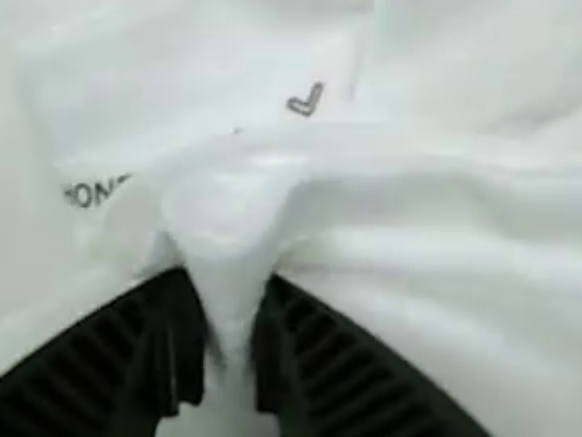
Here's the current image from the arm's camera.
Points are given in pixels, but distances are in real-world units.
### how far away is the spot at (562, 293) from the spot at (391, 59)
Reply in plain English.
The spot at (391, 59) and the spot at (562, 293) are 4.6 centimetres apart.

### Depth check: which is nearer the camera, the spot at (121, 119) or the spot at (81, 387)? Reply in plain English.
Between the spot at (121, 119) and the spot at (81, 387), the one closer to the camera is the spot at (81, 387).

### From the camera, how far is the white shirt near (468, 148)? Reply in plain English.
The camera sees the white shirt near (468, 148) at a depth of 14.2 centimetres.

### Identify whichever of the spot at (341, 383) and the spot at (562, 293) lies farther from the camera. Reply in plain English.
Of the spot at (341, 383) and the spot at (562, 293), the one with the larger depth is the spot at (562, 293).

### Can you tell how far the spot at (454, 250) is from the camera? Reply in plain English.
The spot at (454, 250) has a depth from the camera of 14.7 centimetres.

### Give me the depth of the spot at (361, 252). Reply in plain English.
Along the camera's viewing axis, the spot at (361, 252) is 14.7 centimetres out.

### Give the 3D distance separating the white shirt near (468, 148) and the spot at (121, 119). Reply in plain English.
distance from the white shirt near (468, 148) to the spot at (121, 119) is roughly 5.7 centimetres

